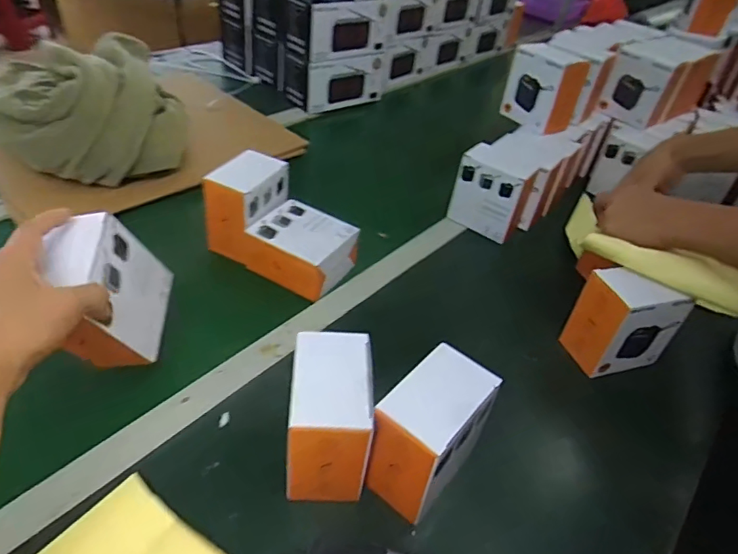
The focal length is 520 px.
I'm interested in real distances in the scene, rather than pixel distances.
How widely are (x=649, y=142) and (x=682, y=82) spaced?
12.5 centimetres

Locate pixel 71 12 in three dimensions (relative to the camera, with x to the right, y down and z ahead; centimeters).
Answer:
(-109.0, -96.8, 189.4)

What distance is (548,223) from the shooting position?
0.809m

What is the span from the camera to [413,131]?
1.349m

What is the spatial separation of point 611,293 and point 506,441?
0.270 metres

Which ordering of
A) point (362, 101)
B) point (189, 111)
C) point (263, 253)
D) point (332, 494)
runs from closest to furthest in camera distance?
point (332, 494) → point (263, 253) → point (189, 111) → point (362, 101)

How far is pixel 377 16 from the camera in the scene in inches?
39.34

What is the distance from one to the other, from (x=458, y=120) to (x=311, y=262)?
1178 millimetres

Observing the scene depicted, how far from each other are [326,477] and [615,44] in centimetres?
82.6

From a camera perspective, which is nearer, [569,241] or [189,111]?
[569,241]

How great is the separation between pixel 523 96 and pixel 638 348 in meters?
0.437

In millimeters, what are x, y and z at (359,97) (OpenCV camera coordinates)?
(-20, -382, 1104)

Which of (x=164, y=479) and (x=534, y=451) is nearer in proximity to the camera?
(x=164, y=479)

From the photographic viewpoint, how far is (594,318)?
57.8 centimetres

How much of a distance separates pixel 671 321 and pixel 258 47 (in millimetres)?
926

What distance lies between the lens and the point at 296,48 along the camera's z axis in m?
0.980

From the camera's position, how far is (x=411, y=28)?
1165 mm

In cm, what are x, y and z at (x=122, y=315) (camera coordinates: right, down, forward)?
(-22.0, 3.5, 46.0)

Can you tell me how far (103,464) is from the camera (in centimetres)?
44.7

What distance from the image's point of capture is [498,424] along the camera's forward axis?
2.319 feet

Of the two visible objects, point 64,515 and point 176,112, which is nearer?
point 64,515

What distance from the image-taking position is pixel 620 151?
86.6 centimetres

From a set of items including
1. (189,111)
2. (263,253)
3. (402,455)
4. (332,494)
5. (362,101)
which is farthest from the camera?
(362,101)
